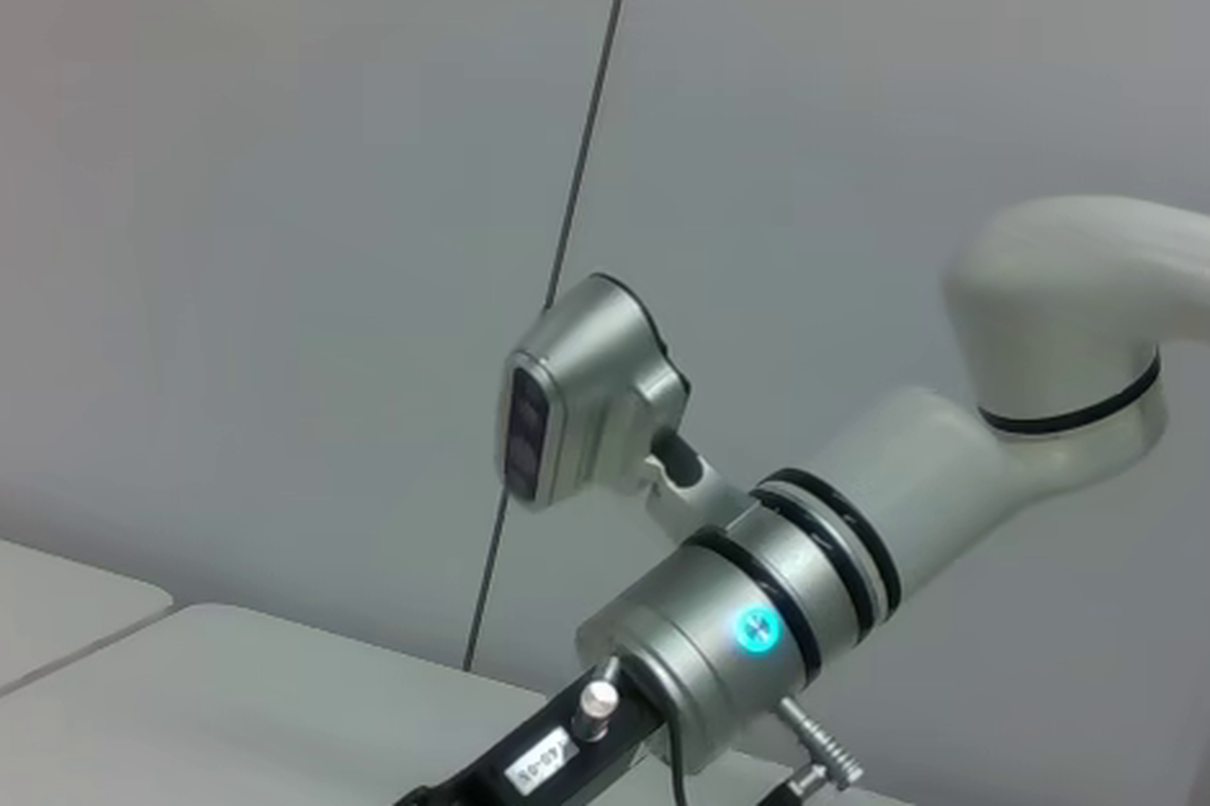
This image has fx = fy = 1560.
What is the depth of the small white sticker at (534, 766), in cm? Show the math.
Real size ≈ 2.1 cm
Endpoints: (514, 783), (570, 737)
Size in the image = √((570 − 514)² + (783 − 737)²) = 72 px
Depth = focal length × real size ÷ size in the image = 1560 × 2.1 ÷ 72 = 45.5 cm
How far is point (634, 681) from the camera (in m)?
0.46
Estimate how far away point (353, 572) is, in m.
0.92
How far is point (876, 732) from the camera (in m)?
0.86
